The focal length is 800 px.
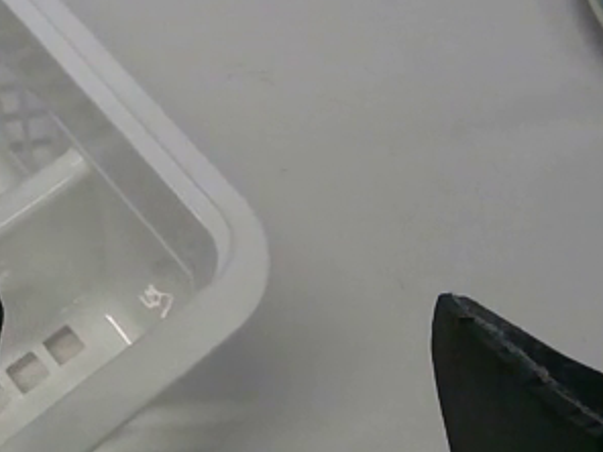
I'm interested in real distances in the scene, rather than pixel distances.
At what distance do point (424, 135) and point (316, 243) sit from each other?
95mm

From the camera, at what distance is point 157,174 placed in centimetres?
25.6

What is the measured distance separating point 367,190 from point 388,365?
0.315 feet

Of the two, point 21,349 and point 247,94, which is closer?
point 21,349

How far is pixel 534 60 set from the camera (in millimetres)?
495

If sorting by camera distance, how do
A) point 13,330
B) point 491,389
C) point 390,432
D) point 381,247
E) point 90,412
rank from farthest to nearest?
point 381,247 > point 390,432 > point 13,330 > point 90,412 > point 491,389

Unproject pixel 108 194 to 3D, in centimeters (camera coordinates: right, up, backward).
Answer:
(-7.3, 1.2, -29.9)

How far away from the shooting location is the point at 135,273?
0.337 meters

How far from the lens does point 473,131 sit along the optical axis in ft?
1.524

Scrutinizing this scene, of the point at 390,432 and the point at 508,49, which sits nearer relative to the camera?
the point at 390,432

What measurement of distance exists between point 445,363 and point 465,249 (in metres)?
0.297

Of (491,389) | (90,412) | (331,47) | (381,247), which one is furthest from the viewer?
(331,47)

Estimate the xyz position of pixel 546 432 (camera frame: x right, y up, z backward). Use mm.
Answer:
(28, -24, -95)

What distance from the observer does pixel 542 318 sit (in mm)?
423

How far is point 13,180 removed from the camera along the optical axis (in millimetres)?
385

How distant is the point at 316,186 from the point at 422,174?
61mm

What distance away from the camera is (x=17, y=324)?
1.138 ft

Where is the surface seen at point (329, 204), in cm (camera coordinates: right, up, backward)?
(1.4, 1.1, -42.6)

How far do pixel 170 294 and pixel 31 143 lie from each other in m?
0.093

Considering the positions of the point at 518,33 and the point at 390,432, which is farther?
the point at 518,33

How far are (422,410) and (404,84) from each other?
18.8 cm

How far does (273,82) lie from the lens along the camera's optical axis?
17.79 inches

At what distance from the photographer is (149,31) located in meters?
0.449
